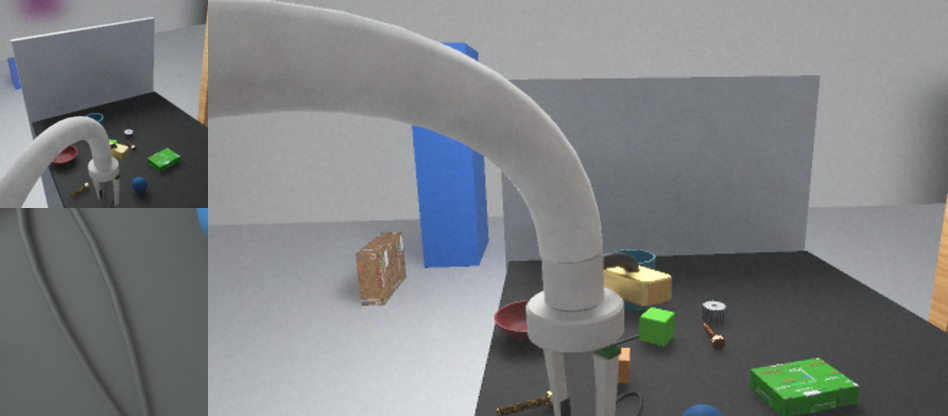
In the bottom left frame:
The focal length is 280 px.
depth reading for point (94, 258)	6.5 in
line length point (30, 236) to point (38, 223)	0.4 in
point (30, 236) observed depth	6.7 in
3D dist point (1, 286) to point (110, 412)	3.8 in
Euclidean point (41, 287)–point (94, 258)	1.3 in
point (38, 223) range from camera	6.8 in
